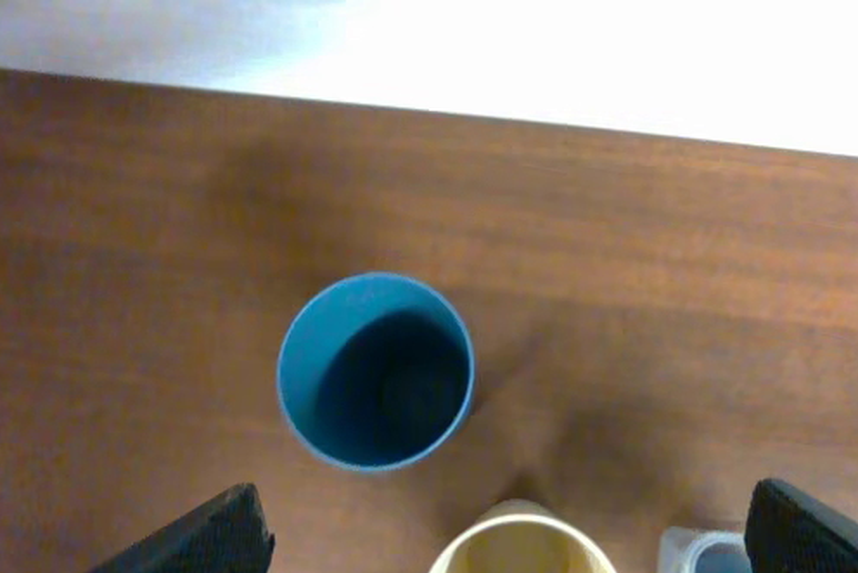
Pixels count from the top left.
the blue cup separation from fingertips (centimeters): 30
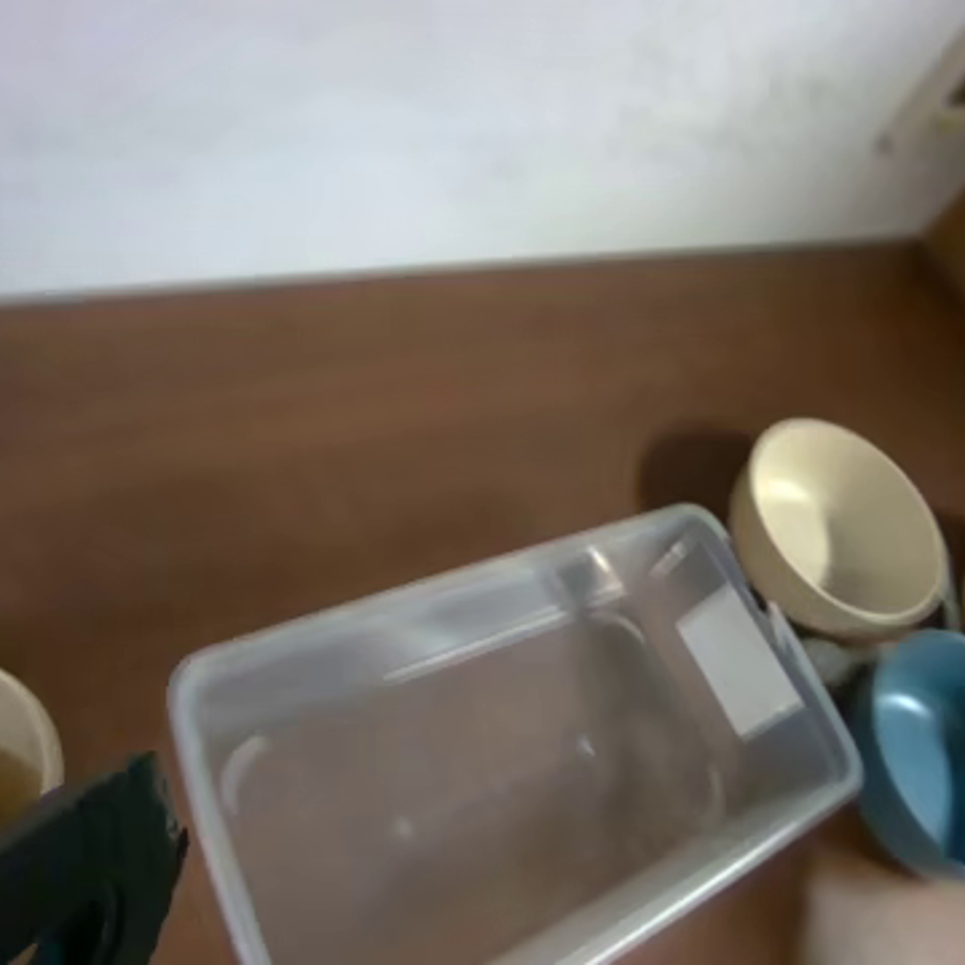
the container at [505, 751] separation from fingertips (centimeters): 43
